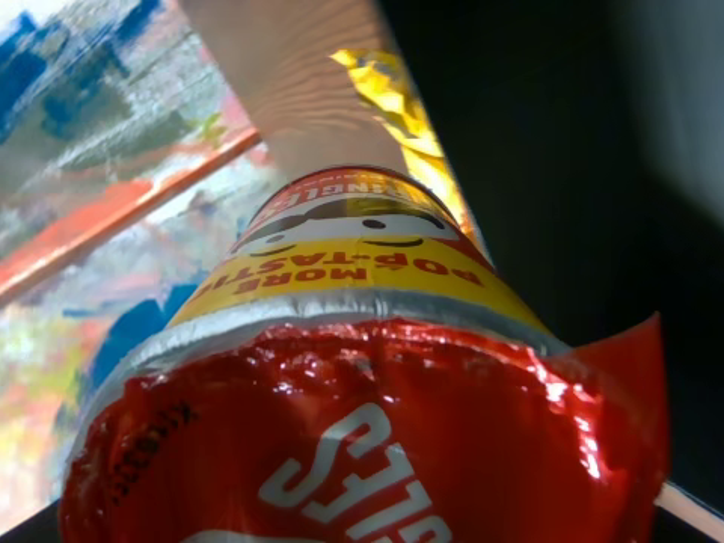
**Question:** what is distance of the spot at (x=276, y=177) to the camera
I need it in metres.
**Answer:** Roughly 1.129 metres.

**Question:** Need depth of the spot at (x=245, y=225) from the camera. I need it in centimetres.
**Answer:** Roughly 113.2 centimetres.

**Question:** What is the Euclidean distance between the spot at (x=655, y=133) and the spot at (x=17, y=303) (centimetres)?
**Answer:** Roughly 115.6 centimetres.

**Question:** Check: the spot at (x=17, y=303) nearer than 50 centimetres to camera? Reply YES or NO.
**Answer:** NO.

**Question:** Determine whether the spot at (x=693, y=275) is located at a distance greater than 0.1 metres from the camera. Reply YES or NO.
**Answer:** YES.

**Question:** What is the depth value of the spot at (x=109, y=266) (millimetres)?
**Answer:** Roughly 1037 millimetres.

